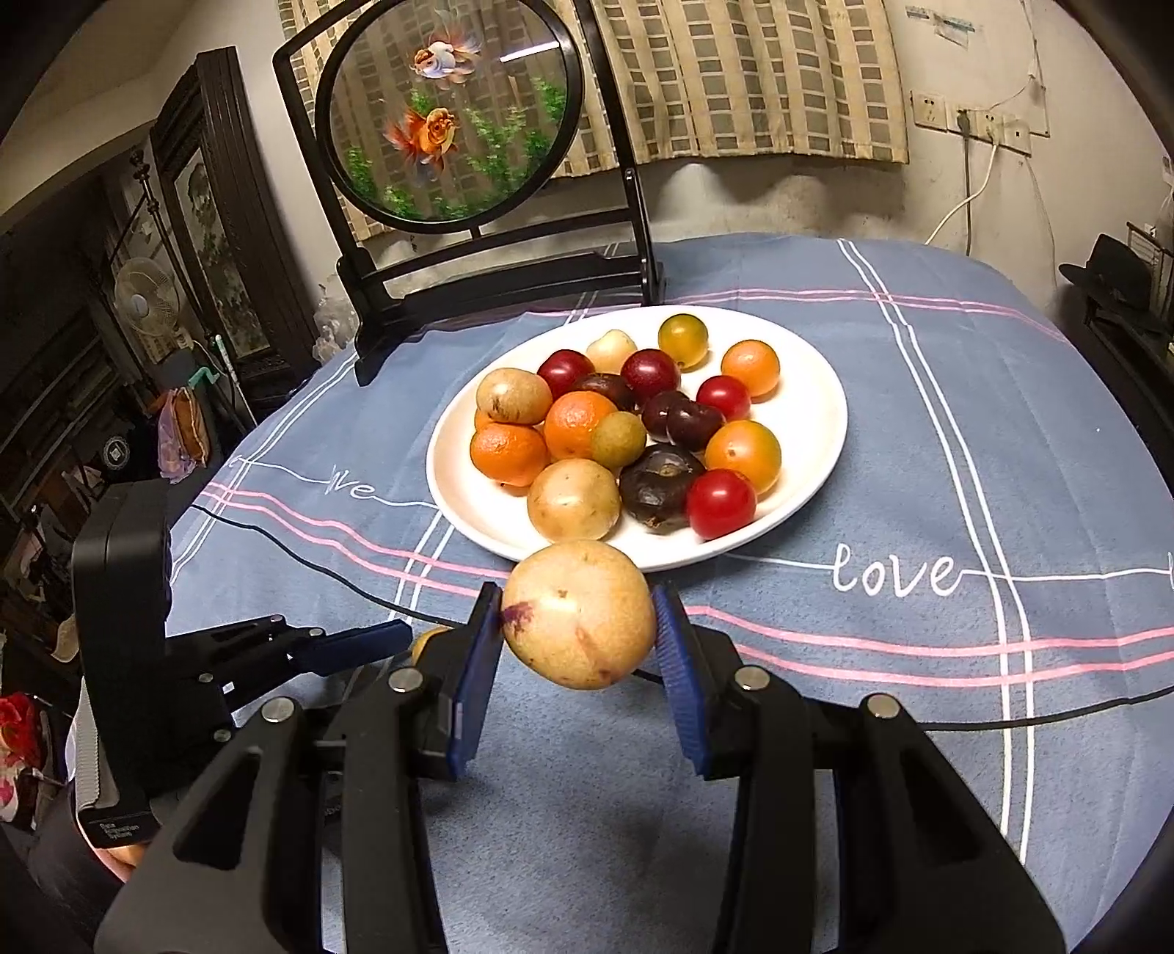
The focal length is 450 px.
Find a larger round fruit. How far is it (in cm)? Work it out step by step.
Location: (577, 604)
Endpoints: (502, 621), (653, 610)
Apparent size = √((653 - 502)² + (621 - 610)²) = 151 px
True size ≈ 3.8 cm
Depth = focal length × true size / apparent size = 450 × 3.8 / 151 = 11.3 cm
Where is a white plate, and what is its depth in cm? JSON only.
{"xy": [805, 412], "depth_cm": 24.0}
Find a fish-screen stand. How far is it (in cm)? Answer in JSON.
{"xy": [389, 319], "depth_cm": 50.6}
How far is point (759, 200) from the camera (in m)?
0.813
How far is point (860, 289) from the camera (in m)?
0.333
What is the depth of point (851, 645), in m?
0.151
